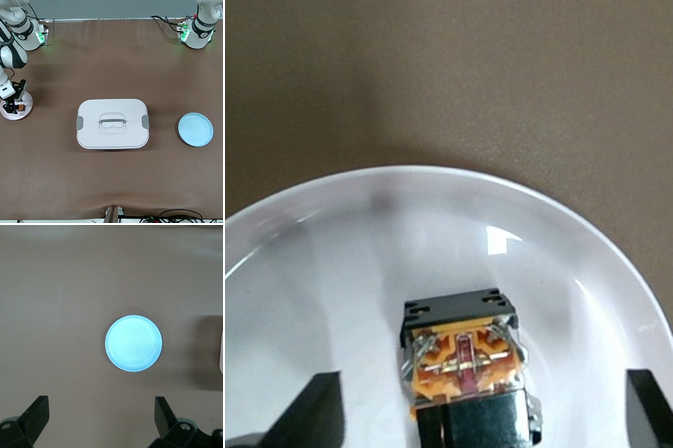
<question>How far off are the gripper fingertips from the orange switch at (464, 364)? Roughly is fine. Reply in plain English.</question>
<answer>Straight-line range from the fingertips to the orange switch at (464, 364): 2 cm.</answer>
